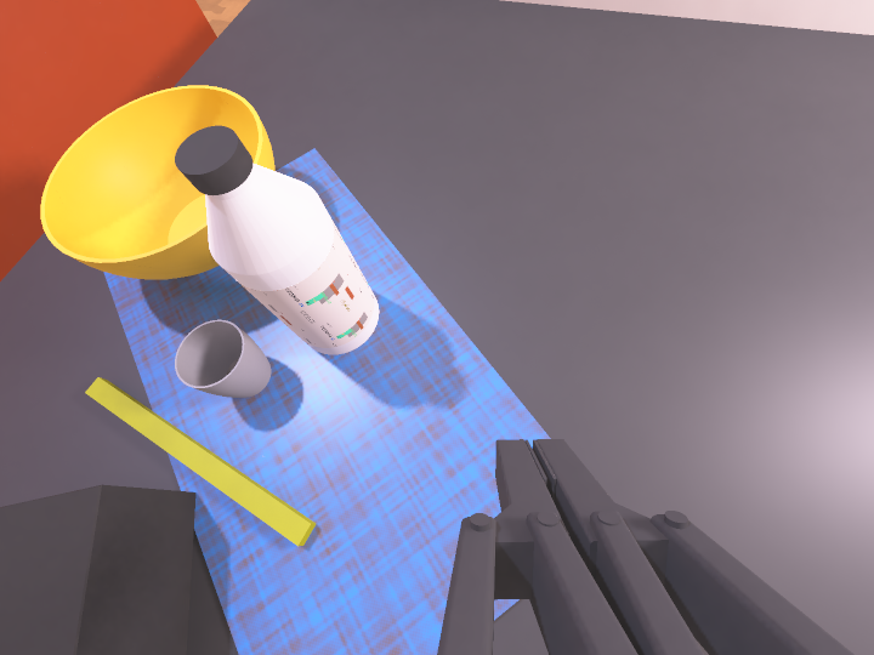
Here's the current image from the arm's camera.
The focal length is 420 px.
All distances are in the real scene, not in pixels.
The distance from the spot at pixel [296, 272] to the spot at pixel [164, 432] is 188 mm.
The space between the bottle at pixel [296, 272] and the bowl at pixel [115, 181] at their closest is 45 mm.
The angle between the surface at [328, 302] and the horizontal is 90°.
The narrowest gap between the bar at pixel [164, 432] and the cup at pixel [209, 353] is 39 mm.
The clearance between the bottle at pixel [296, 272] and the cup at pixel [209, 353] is 25 mm.
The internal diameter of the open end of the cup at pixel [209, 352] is 48 mm.
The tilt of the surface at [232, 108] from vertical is 9°.
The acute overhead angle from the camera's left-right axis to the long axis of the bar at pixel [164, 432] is 29°.
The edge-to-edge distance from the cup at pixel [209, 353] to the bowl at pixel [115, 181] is 52 mm.
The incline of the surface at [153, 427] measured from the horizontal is 0°.
